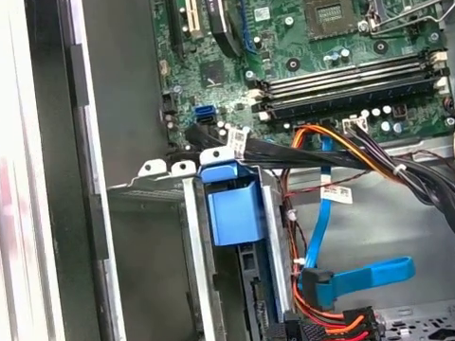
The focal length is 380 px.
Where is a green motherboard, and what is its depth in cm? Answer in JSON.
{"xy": [308, 30], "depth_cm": 32.4}
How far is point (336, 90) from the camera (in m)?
0.320
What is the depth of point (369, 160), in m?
0.261
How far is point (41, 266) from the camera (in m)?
0.371
